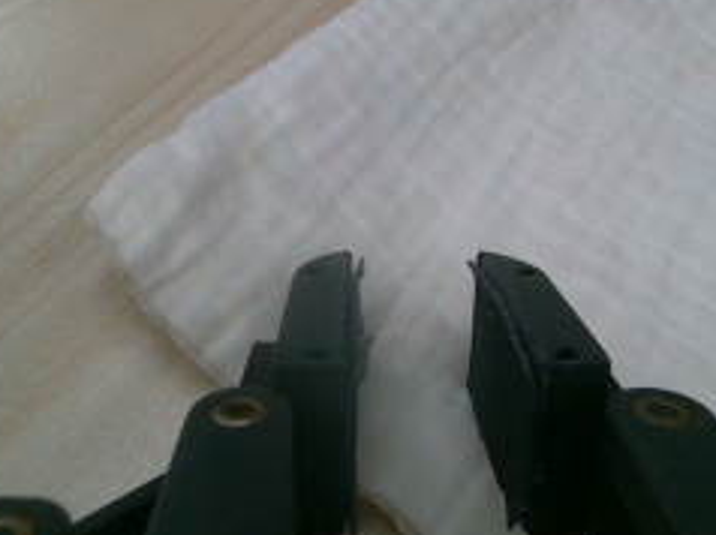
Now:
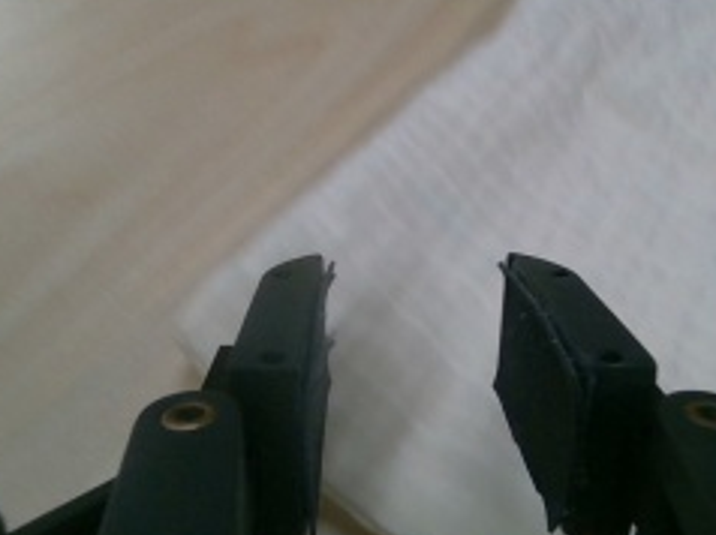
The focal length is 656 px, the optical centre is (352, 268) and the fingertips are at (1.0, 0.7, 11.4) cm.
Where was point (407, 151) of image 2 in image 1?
[371, 35]
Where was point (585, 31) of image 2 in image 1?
out of view
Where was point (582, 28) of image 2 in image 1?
out of view
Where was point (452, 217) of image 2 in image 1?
[416, 110]
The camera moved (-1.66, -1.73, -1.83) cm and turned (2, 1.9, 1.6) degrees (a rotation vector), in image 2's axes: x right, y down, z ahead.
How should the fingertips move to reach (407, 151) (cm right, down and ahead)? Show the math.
In image 1: (371, 35)
Lens distortion: small
With the camera's turn undone = (371, 35) rotated by (-2, -1.9, -1.6) degrees = (343, 60)
Disparity in y = 60 - 151 = -91 px
Pixels from centre = 60 - 268 = -208 px
Depth = (focal length * move down - pixels from centre * move ahead) / disparity = (656 * (-1.73) - (-208) * (-1.83)) / (-91) = (-1134.88 - 380.64) / (-91) = -1515.52 / (-91) = 16.7 cm
Right of the camera = (x - centre x) * depth / focal length = (407 - 352) * 16.7 / 656 = 1.4 cm
Down from the camera = (y - centre y) * depth / focal length = (151 - 268) * 16.7 / 656 = -3.0 cm
Offset = (right, down, depth) - fingertips = (1.4, -3.0, 16.7) - (1.0, 0.7, 11.4) = (0.4, -3.7, 5.3) cm
Between the fingers? no
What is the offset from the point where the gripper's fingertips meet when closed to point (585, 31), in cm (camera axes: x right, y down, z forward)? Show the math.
In image 1: out of view, so can't triangulate
Depth ≈ 20.9 cm
Right of the camera = (x - centre x) * depth / focal length = (585 - 352) * 20.9 / 656 = 7.4 cm
Down from the camera = (y - centre y) * depth / focal length = (31 - 268) * 20.9 / 656 = -7.6 cm
Offset = (right, down, depth) - fingertips = (7.4, -7.6, 20.9) - (1.0, 0.7, 11.4) = (6.4, -8.3, 9.5) cm
Between the fingers? no
